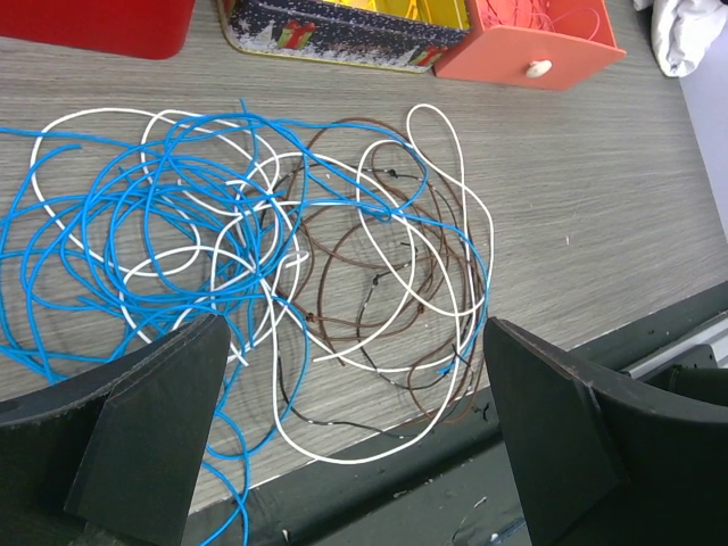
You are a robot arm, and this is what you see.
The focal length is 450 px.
Taken left-right from the claw, the white knob is located 15.7 centimeters to the right.
